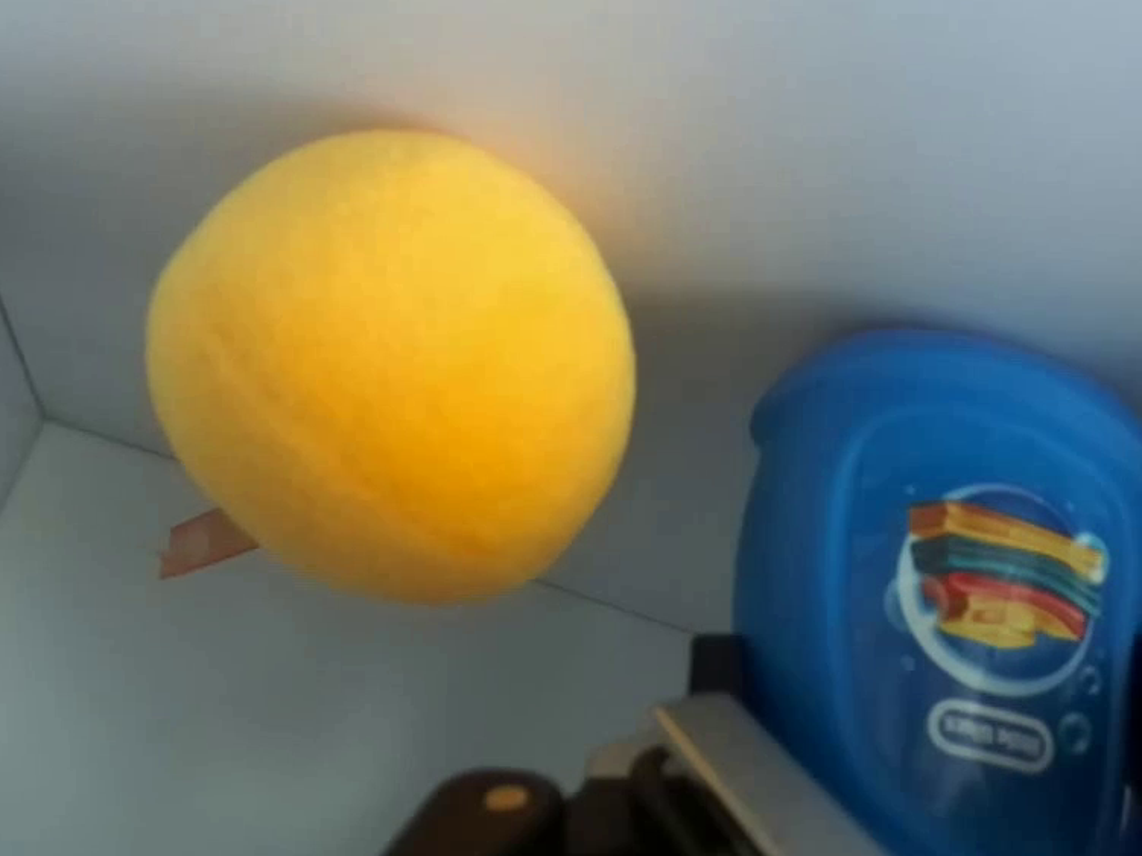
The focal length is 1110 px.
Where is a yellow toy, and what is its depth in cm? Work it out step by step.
Location: (391, 368)
Edge pixels: (202, 221), (597, 509)
Size in the image = √((597 − 202)² + (509 − 221)²) = 489 px
True size ≈ 6.3 cm
Distance from the camera = focal length × true size / size in the image = 1110 × 6.3 / 489 = 14.3 cm
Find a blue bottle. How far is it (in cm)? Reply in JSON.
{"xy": [942, 446], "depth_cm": 15.3}
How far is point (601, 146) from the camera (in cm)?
15.2
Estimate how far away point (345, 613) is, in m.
0.316
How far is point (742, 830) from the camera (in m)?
0.101
